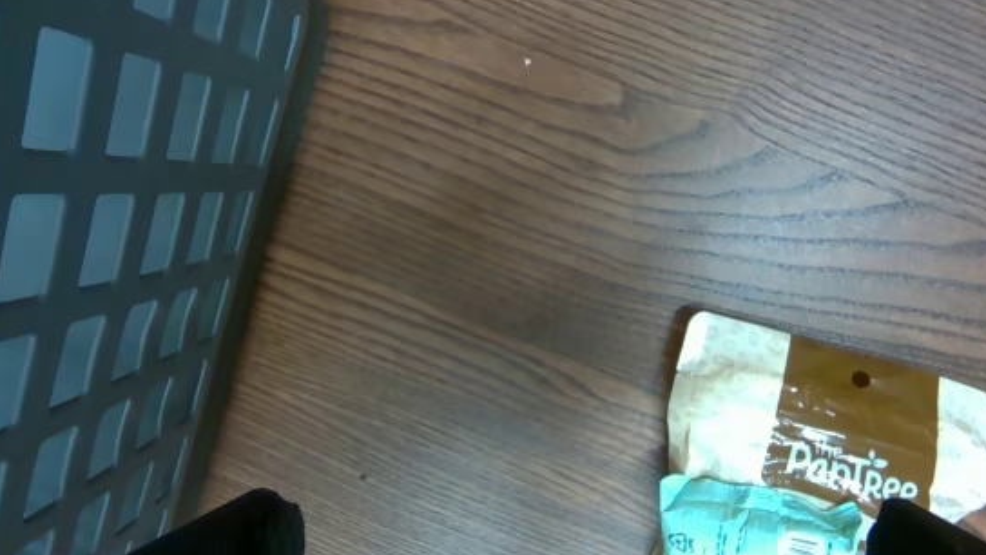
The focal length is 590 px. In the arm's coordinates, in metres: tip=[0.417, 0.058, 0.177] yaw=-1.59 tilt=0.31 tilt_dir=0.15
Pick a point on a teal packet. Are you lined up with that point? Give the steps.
Teal packet: pixel (762, 548)
Where the gripper would land: (595, 330)
Gap right in the picture ≈ 0.070 m
Gap up in the picture ≈ -0.080 m
Picture right, in the arm's axes = (cos(yaw), sin(yaw)) = (cos(-1.59), sin(-1.59)) = (-0.019, -1.000)
Picture up, in the arm's axes = (-sin(yaw), cos(yaw)) = (1.000, -0.019)
Move = gap right · picture right + gap up · picture up = 0.070 · (-0.019, -1.000) + (-0.080) · (1.000, -0.019) = (-0.081, -0.068) m
New position = tip + move = (0.417, 0.058) + (-0.081, -0.068) = (0.336, -0.010) m
Length of the move = √((-0.081)² + (-0.068)²) = 0.106 m
Lined up (within 0.02 m)? 0.106 ≥ 0.02, so no
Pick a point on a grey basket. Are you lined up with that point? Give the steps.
Grey basket: pixel (145, 73)
Where the gripper would land: (595, 330)
Gap right in the picture ≈ -0.113 m
Gap up in the picture ≈ 0.084 m
Picture right, in the arm's axes = (cos(yaw), sin(yaw)) = (cos(-1.59), sin(-1.59)) = (-0.019, -1.000)
Picture up, in the arm's axes = (-sin(yaw), cos(yaw)) = (1.000, -0.019)
Move = gap right · picture right + gap up · picture up = -0.113 · (-0.019, -1.000) + 0.084 · (1.000, -0.019) = (0.086, 0.111) m
New position = tip + move = (0.417, 0.058) + (0.086, 0.111) = (0.503, 0.169) m
Length of the move = √(0.086² + 0.111²) = 0.140 m
Lined up (within 0.02 m)? 0.140 ≥ 0.02, so no
